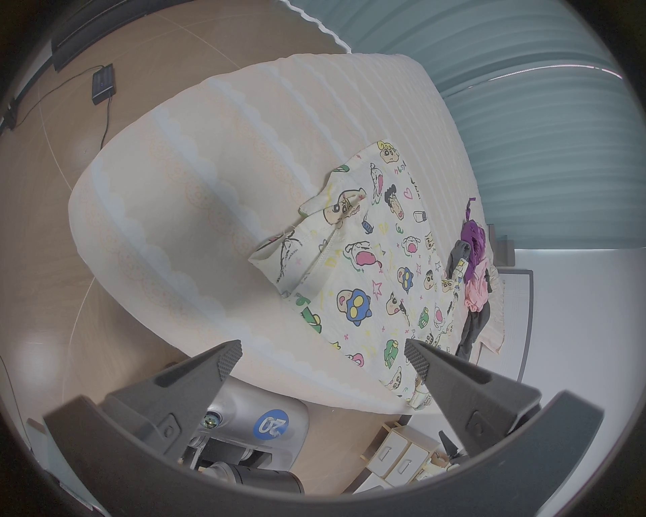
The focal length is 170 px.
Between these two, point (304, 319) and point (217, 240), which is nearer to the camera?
point (217, 240)

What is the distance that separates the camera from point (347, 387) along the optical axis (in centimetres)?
20.8

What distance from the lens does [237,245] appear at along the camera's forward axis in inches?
5.47

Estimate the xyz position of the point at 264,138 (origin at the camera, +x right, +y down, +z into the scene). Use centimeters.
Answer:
(-6.0, -12.2, 15.1)

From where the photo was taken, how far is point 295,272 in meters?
0.160

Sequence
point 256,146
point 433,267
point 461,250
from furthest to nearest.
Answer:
1. point 461,250
2. point 433,267
3. point 256,146

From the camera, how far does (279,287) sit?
0.143 metres

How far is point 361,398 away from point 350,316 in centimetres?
15.8

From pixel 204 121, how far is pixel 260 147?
6.2cm

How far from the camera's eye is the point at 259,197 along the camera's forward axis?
0.150 m

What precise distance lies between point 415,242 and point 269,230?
271mm

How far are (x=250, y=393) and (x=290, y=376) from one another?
25.7 centimetres

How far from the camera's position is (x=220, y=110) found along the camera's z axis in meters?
0.124

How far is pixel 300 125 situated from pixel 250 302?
202 mm

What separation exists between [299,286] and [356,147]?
21.3 cm

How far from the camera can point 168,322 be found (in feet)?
0.354

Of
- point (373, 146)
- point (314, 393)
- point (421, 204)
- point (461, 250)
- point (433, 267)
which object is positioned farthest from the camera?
point (461, 250)

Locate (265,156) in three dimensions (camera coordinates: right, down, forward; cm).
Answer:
(-5.7, -10.1, 15.3)

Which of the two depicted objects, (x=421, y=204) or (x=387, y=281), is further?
(x=421, y=204)

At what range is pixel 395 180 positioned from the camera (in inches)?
10.66

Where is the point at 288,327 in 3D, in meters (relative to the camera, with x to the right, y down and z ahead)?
(-0.034, 0.068, 0.163)

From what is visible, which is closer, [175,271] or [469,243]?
[175,271]

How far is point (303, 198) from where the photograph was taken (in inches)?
6.99
